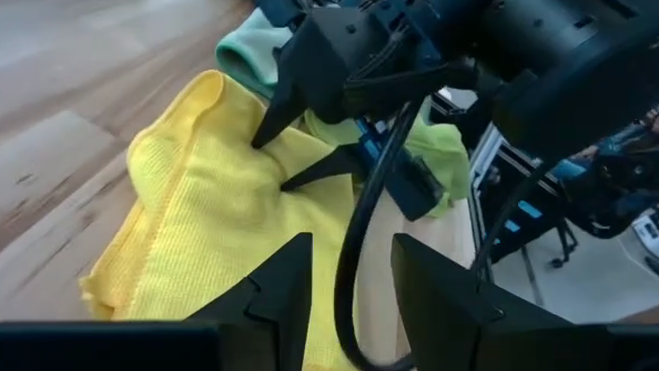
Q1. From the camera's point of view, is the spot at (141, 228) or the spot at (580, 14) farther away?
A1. the spot at (141, 228)

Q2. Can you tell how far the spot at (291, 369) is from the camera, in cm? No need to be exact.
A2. around 7 cm

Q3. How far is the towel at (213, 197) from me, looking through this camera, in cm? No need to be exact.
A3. around 23 cm

